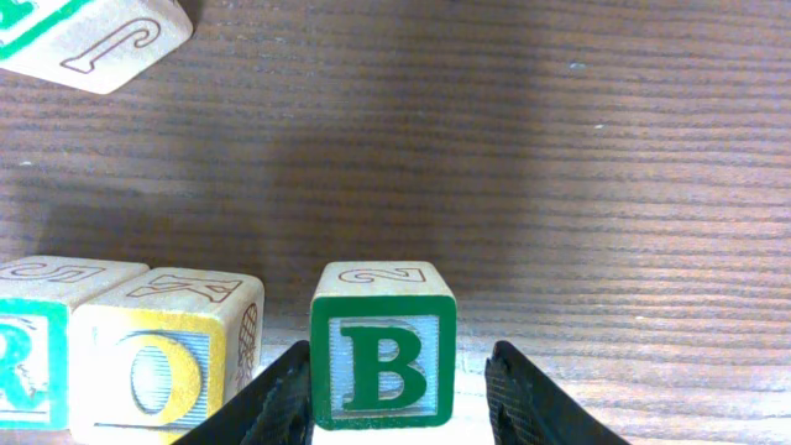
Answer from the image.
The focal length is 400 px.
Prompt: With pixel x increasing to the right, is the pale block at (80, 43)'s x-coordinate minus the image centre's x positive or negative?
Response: negative

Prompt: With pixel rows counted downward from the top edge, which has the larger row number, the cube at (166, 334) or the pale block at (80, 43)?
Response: the cube

